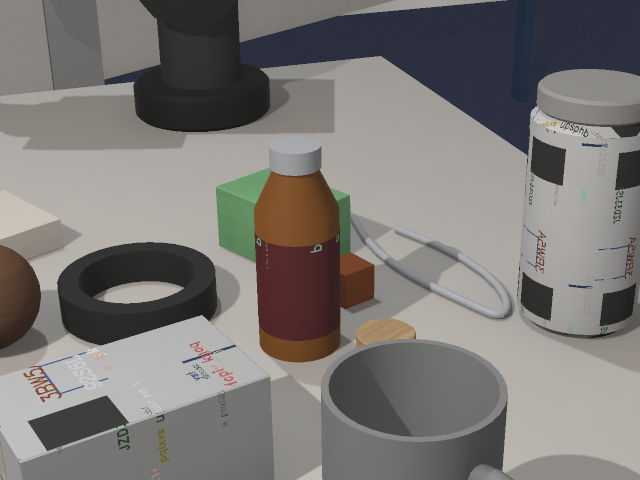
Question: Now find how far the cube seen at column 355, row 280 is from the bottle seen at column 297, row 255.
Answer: 9.5 centimetres.

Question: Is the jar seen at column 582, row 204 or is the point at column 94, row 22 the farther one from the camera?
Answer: The point at column 94, row 22.

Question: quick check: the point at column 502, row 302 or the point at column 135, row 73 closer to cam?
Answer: The point at column 502, row 302.

